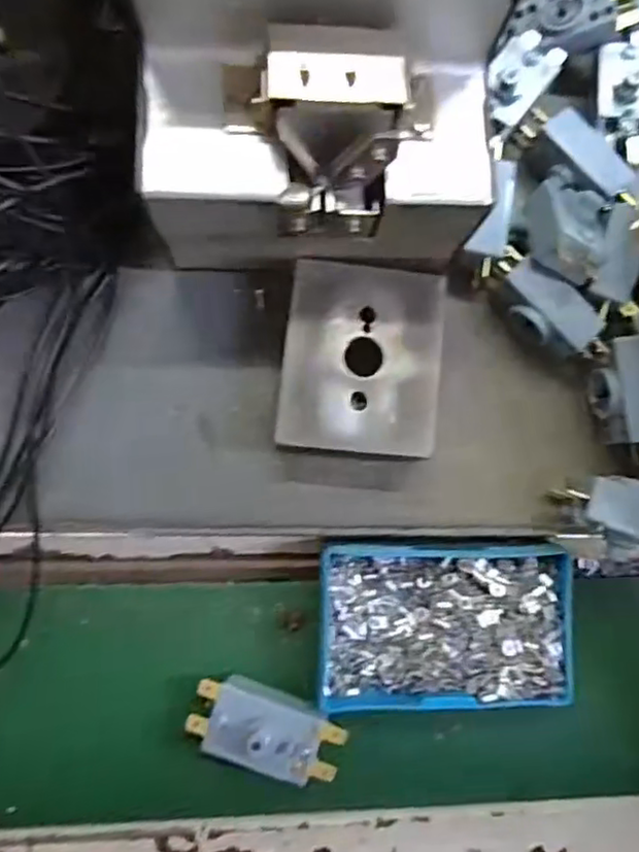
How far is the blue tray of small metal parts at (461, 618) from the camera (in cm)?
30.6
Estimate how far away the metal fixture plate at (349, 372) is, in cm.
28.8
